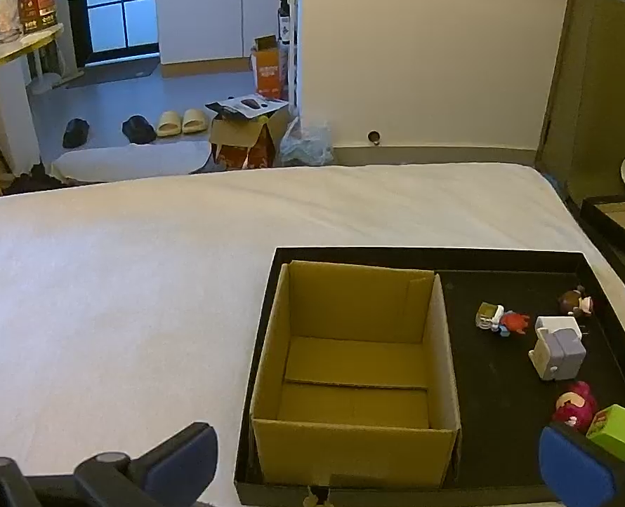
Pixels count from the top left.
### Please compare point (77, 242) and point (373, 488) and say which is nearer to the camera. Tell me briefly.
Point (373, 488) is in front.

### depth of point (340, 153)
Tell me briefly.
Roughly 1.740 m from the viewpoint.

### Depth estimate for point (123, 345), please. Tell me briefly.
0.547 m, roughly.

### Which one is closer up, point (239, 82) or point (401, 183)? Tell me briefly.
Looks like point (401, 183).

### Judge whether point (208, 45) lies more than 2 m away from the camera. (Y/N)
Y

